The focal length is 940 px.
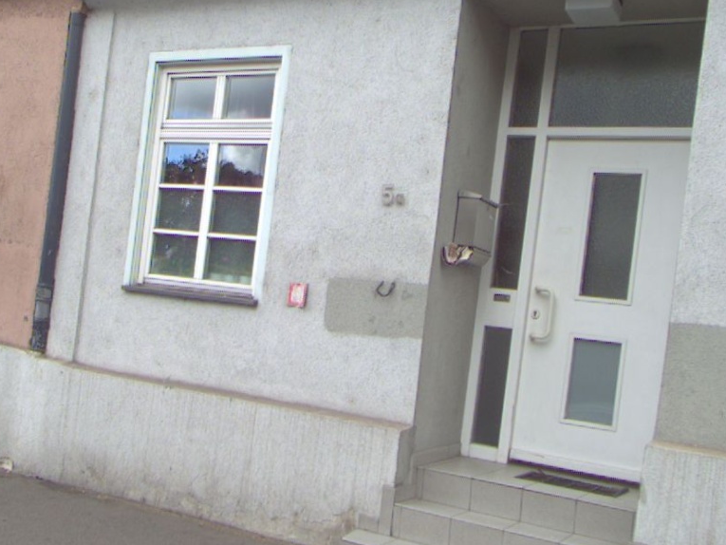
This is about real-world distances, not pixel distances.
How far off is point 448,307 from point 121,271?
2.46m

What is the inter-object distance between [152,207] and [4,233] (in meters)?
1.34

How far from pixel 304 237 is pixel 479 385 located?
153 cm

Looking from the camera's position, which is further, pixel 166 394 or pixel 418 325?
pixel 166 394

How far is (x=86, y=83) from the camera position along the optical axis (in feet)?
23.1

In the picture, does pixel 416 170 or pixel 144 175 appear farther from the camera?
pixel 144 175

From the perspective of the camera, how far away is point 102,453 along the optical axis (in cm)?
647

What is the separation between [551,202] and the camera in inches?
253

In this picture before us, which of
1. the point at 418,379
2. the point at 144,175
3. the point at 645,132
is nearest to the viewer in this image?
the point at 418,379

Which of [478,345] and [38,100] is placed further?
[38,100]

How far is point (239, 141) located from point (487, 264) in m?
1.88

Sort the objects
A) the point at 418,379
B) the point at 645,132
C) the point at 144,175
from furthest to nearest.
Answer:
the point at 144,175, the point at 645,132, the point at 418,379

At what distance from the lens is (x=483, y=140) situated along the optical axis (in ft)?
20.5

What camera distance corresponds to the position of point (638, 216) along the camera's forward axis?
24.5 ft

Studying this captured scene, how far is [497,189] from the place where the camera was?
651 centimetres

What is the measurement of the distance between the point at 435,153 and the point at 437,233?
470 mm

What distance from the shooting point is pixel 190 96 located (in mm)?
7056

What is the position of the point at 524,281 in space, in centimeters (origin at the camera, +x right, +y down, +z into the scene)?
(105, 7, 638)

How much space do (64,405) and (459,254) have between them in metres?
3.10

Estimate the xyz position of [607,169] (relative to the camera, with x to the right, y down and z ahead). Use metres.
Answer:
(1.55, -0.63, 6.27)

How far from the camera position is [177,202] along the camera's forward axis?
7.04 m

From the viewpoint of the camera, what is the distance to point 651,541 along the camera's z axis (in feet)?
15.9

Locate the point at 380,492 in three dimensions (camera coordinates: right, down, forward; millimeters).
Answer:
(94, 1247, 5509)
